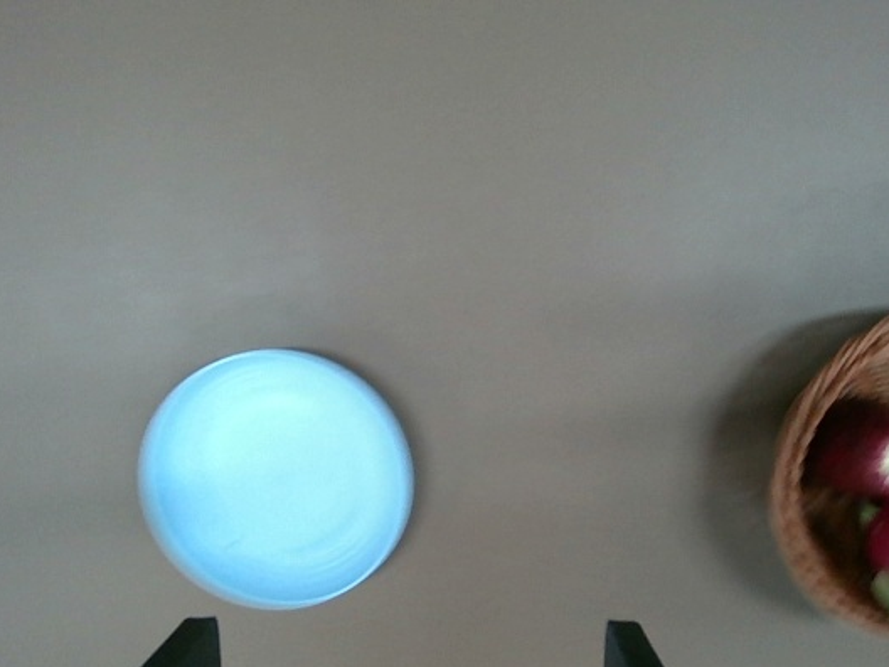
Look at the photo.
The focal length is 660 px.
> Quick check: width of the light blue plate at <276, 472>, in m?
That'd be about 0.205 m.
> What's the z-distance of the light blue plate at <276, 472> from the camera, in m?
About 0.509 m.
